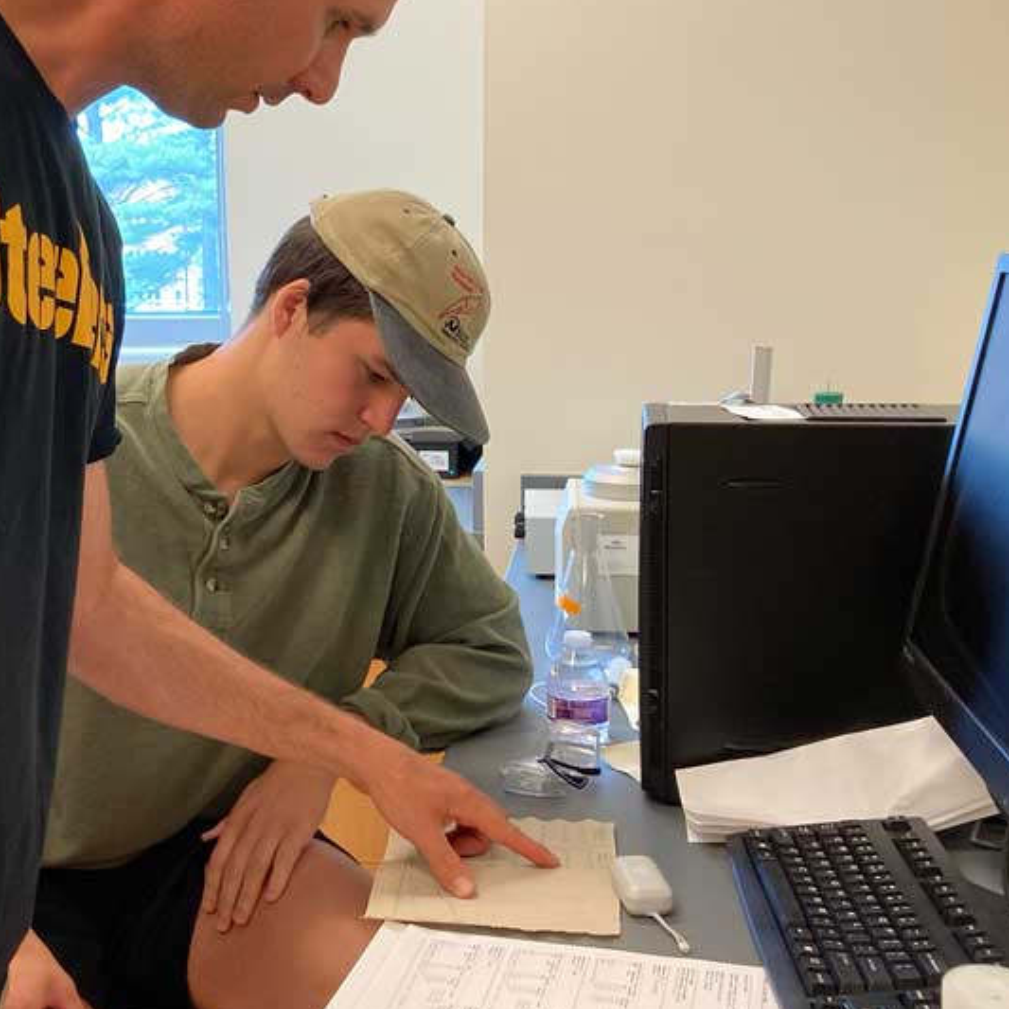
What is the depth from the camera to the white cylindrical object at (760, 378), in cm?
203.1
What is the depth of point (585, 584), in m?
1.805
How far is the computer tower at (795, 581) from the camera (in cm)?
124.8
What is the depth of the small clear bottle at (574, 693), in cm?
139.5
